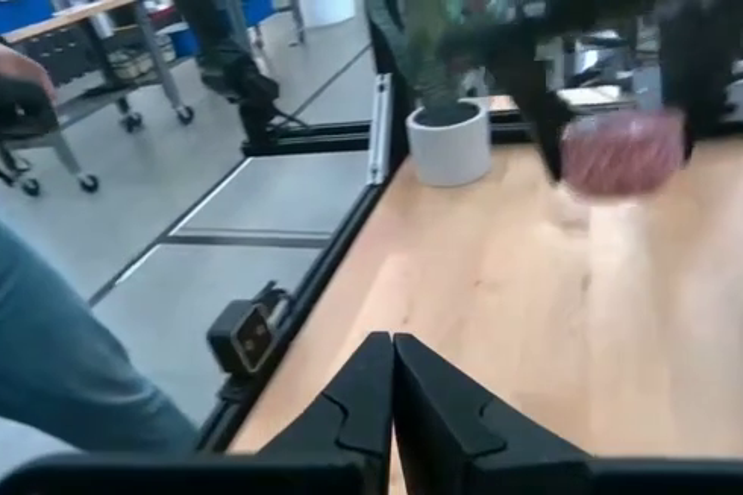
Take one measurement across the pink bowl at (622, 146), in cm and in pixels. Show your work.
Physical span ~ 4.6 cm
Edges: (622, 111), (622, 196)
Span in the image = 196 - 111 = 85 px
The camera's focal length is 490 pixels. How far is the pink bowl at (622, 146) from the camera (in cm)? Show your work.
Depth = focal length * physical span / span in the image = 490 * 4.6 / 85 = 26.5 cm
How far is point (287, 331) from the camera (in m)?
0.437
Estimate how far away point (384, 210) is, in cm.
58.5
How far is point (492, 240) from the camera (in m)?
0.488
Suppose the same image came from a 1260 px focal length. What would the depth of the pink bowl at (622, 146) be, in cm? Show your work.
Depth = focal length * physical span / span in the image = 1260 * 4.6 / 85 = 68.2 cm
